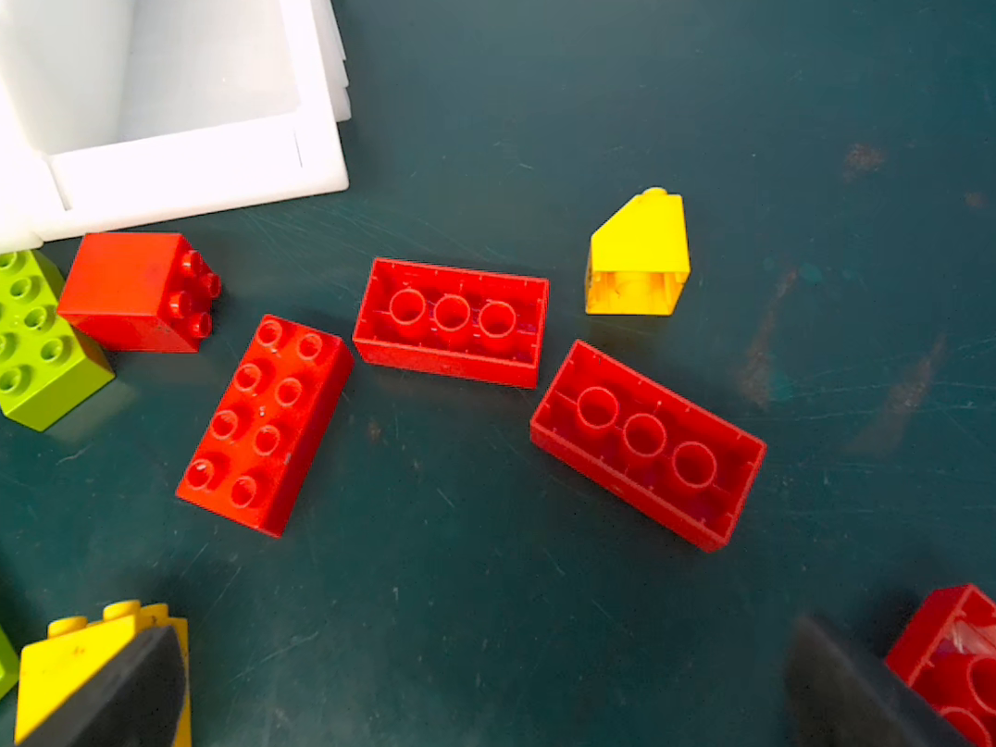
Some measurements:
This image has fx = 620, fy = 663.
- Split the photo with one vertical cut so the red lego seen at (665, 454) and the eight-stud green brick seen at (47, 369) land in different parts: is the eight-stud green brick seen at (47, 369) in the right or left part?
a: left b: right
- a
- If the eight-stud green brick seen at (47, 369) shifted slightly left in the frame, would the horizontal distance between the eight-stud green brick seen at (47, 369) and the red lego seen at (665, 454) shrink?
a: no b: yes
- a
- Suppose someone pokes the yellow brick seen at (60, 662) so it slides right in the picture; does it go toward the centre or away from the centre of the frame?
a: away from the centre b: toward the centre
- b
